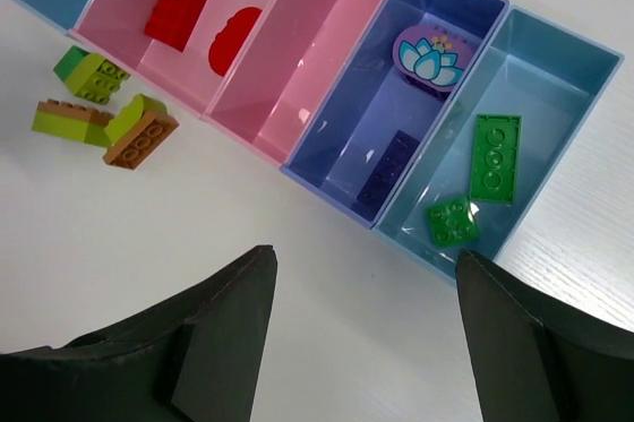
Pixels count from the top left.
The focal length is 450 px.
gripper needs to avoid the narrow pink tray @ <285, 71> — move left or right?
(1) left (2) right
(2)

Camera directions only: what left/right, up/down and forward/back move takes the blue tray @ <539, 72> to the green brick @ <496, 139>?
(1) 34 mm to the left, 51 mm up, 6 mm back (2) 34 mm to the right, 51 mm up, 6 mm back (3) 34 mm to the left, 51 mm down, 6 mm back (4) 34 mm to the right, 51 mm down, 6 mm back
(3)

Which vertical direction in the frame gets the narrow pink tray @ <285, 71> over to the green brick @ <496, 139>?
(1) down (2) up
(1)

